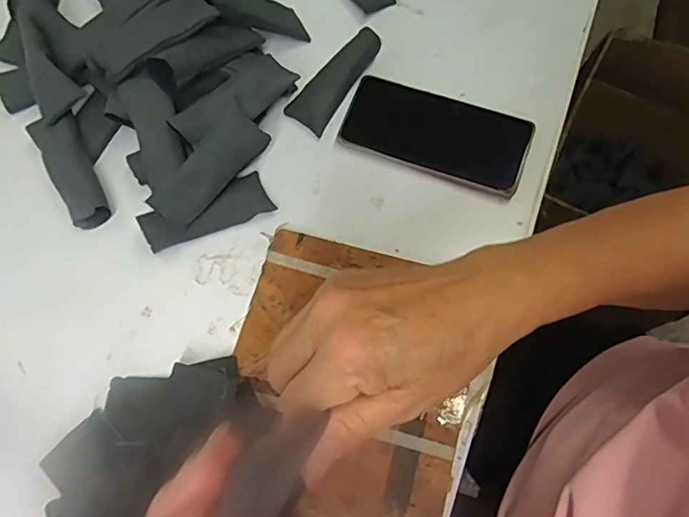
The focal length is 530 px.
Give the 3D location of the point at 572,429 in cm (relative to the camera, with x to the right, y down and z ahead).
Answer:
(17.0, 12.8, 38.3)

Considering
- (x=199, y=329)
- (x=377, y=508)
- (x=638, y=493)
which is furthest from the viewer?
(x=199, y=329)

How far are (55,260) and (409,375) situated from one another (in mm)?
365

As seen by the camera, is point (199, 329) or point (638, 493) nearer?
point (638, 493)

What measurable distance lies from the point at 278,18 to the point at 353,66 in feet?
0.273

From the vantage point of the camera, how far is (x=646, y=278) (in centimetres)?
25.4

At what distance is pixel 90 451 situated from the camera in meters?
0.386

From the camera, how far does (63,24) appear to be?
0.481m

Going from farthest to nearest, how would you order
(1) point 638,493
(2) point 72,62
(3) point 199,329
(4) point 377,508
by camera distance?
1. (2) point 72,62
2. (3) point 199,329
3. (4) point 377,508
4. (1) point 638,493

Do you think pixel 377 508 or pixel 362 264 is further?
pixel 362 264

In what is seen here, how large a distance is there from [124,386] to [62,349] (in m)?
0.064

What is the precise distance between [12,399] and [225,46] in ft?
1.071

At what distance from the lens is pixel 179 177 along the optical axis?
41.1cm

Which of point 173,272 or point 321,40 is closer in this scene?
point 173,272

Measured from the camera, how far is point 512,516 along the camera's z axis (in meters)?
0.373

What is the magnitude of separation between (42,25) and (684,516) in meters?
0.586

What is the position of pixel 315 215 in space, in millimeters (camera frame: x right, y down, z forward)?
(-24, -37, 454)

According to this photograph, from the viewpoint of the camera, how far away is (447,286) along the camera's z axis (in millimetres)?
227

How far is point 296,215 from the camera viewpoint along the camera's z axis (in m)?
0.453

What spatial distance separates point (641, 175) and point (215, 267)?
90.0 centimetres

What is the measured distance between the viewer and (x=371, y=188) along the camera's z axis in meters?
0.456

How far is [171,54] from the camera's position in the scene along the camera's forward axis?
1.340 feet

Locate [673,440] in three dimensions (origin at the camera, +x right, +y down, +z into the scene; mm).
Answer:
(177, 98, 275)
